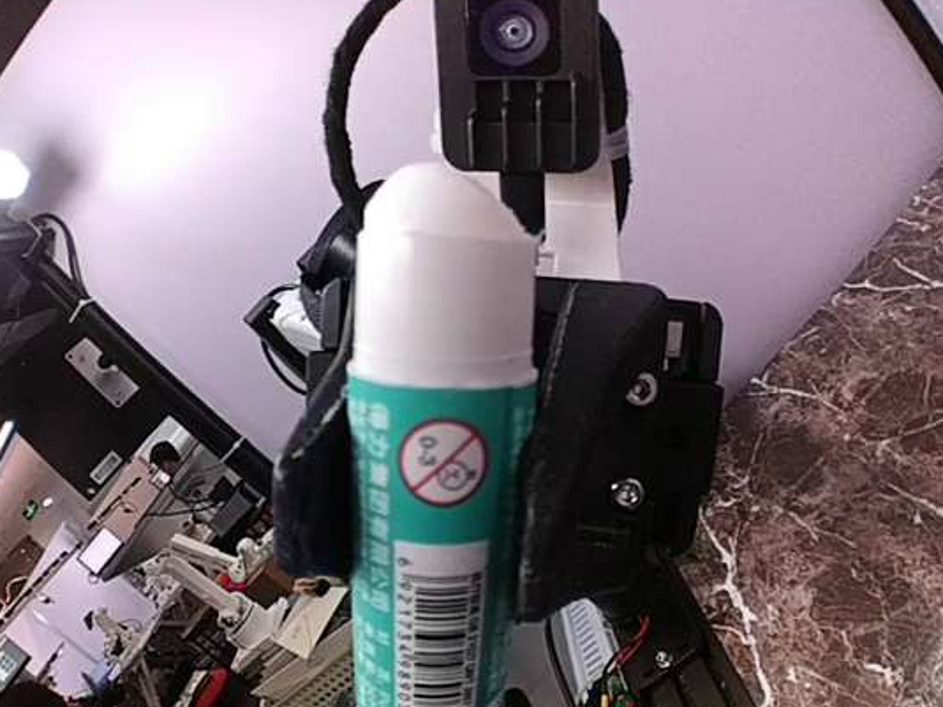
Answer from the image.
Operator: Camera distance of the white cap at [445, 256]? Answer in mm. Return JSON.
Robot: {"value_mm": 63}
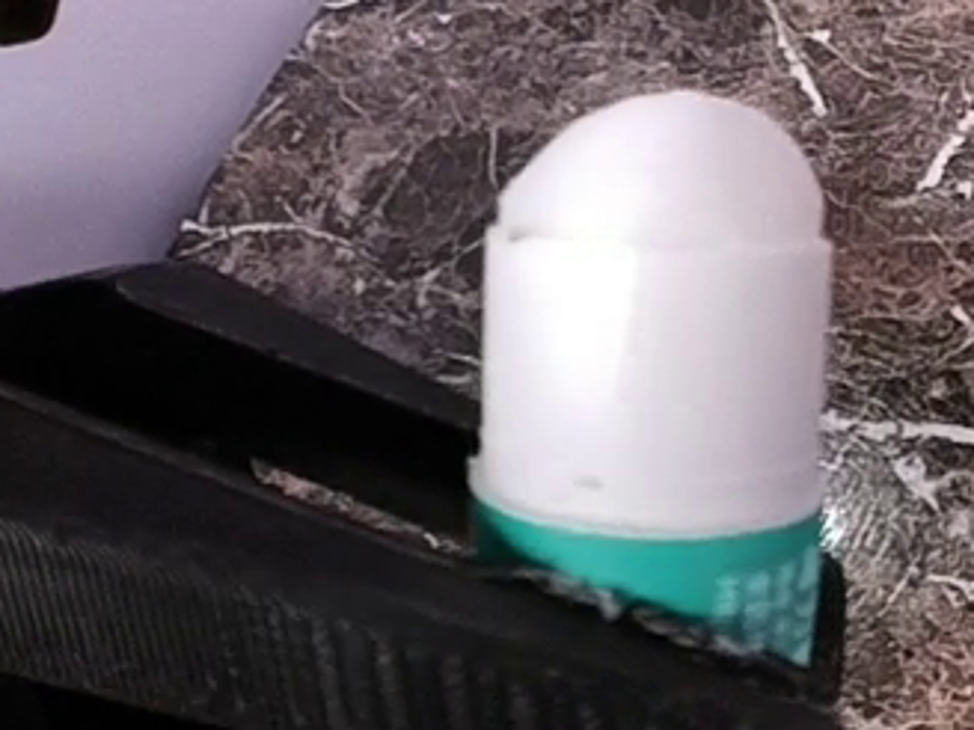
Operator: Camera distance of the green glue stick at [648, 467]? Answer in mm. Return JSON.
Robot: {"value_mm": 57}
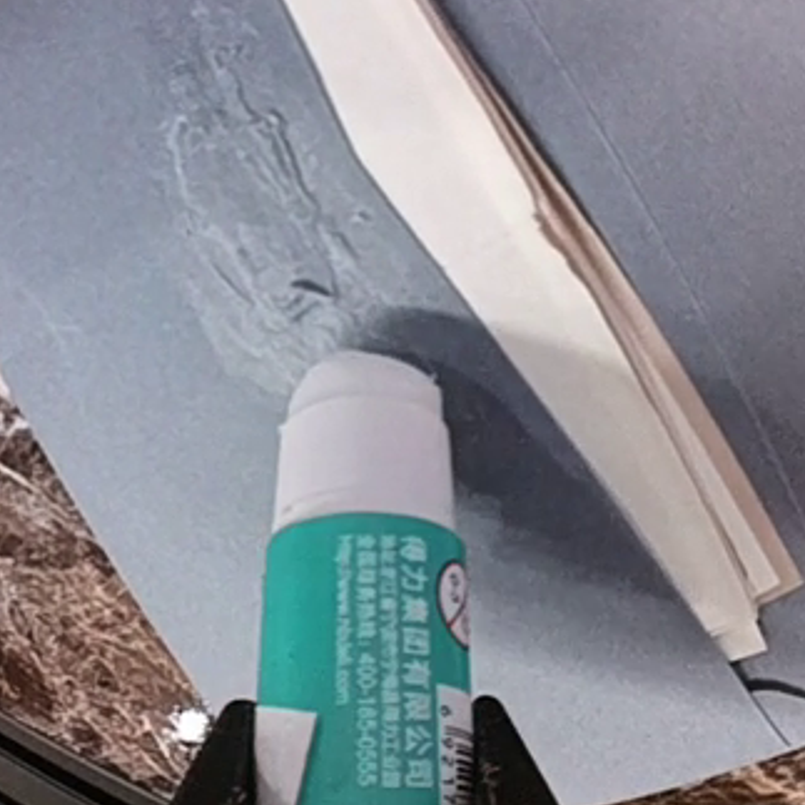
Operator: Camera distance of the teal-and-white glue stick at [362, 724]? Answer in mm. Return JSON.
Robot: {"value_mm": 72}
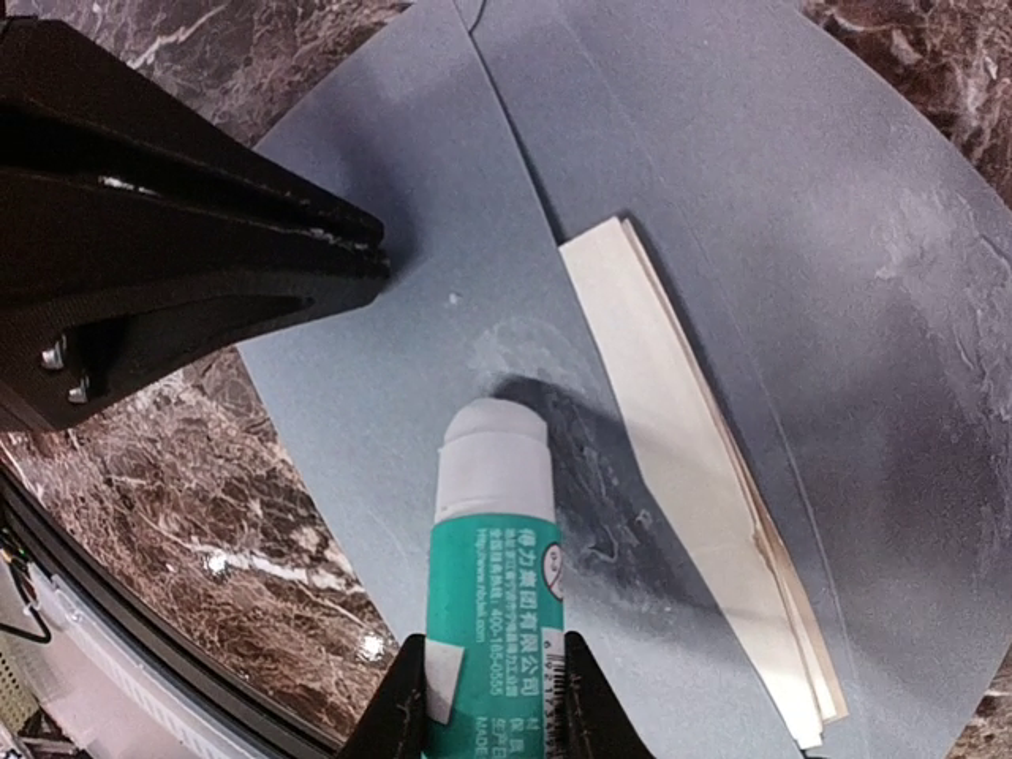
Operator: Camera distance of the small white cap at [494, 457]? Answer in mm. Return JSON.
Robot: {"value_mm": 91}
